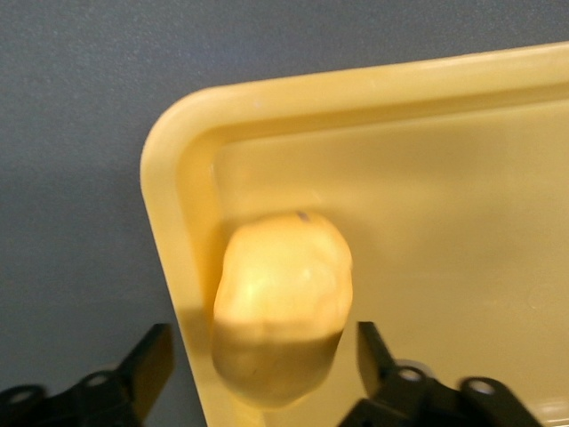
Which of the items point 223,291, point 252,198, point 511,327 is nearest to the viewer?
point 223,291

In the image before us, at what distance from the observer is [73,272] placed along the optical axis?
17.9 cm

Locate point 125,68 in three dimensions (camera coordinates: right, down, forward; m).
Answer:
(-0.070, -0.065, 0.149)

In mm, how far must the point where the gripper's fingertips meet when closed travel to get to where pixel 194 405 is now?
87

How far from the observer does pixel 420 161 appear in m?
0.163

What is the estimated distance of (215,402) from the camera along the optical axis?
0.176 metres

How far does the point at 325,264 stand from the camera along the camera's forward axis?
5.47 inches

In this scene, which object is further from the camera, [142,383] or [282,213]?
[282,213]

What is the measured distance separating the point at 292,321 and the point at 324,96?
9.0 centimetres

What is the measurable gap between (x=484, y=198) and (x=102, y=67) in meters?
0.188

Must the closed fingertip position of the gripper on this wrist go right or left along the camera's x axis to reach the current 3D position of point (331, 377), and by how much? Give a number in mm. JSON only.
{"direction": "right", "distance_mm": 36}

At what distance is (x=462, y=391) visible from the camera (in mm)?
99

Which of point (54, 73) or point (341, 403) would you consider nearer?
point (54, 73)

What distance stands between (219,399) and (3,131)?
0.538 ft

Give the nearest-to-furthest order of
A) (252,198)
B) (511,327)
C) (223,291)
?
(223,291) < (252,198) < (511,327)

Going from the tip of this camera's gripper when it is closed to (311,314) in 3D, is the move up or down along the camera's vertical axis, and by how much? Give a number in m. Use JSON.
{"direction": "up", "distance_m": 0.023}

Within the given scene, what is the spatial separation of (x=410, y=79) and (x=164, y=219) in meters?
0.113

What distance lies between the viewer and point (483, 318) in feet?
0.638

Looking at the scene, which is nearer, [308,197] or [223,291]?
[223,291]

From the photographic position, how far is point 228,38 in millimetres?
146

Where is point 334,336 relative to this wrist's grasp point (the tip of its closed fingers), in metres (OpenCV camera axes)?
(0.031, -0.011, -0.016)

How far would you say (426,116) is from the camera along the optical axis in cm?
15.6

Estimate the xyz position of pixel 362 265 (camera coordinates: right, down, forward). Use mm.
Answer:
(39, 25, 179)

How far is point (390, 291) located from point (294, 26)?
5.42 inches

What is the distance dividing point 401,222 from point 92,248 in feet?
0.518

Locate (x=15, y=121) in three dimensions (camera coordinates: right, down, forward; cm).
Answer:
(-12.2, -4.3, 15.4)

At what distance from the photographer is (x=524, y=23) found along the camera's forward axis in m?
0.148
